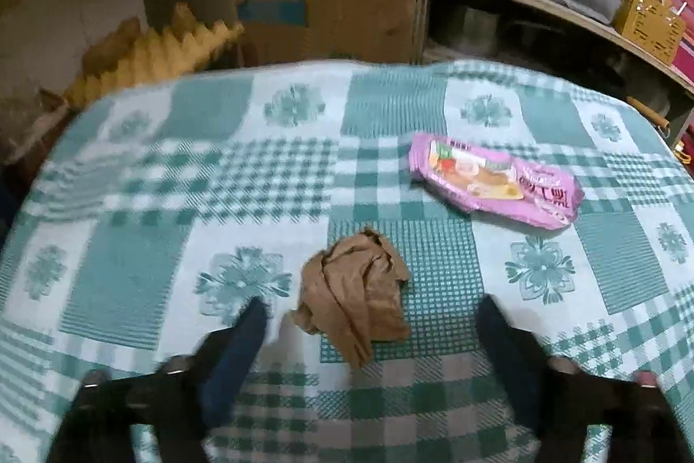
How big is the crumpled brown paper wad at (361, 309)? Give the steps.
True size: about 4.4 cm
Edges: (321, 250), (383, 342)
Apparent size = sqrt((383 - 321)^2 + (342 - 250)^2) = 111 px
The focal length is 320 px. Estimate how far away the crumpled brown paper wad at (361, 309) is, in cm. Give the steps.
Distance from the camera = focal length * true size / apparent size = 320 * 4.4 / 111 = 12.7 cm
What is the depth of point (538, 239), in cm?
17.2
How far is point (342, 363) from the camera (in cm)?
12.5
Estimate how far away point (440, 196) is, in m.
0.187
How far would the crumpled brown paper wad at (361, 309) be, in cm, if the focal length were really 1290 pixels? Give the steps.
Distance from the camera = focal length * true size / apparent size = 1290 * 4.4 / 111 = 51.1 cm
